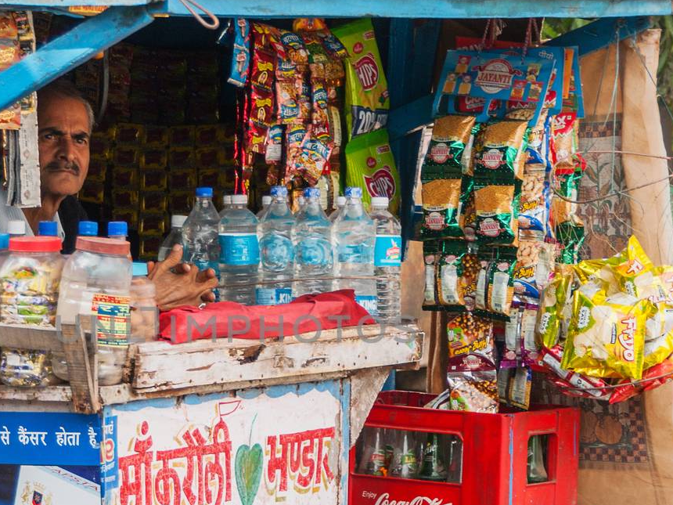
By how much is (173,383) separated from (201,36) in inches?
89.4

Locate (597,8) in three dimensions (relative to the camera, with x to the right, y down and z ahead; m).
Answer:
(0.70, -0.65, 4.15)

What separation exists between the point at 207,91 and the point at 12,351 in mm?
2449

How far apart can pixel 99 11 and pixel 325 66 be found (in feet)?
4.67

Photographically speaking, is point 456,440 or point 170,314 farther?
point 456,440

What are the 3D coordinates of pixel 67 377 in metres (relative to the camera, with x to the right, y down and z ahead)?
(-0.53, 0.25, 2.98)

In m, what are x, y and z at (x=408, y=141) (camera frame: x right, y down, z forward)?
(0.23, -0.35, 4.89)

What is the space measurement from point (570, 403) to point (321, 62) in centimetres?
128

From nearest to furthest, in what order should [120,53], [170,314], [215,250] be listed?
[170,314] < [215,250] < [120,53]

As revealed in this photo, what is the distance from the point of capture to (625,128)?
183 inches

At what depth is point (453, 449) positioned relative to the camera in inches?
168

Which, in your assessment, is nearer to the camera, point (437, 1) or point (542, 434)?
point (437, 1)

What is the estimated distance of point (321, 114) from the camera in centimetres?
456

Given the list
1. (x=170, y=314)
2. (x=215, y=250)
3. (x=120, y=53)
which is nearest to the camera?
(x=170, y=314)

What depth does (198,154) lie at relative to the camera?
5295 mm

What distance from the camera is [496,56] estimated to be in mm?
4516

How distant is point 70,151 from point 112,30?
110 centimetres

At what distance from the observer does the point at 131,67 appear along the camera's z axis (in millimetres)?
5239

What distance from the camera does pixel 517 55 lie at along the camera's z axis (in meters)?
4.49

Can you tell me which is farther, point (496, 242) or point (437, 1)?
point (496, 242)

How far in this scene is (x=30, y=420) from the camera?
307cm

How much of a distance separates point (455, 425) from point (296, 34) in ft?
4.07

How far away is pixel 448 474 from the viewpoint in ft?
14.0
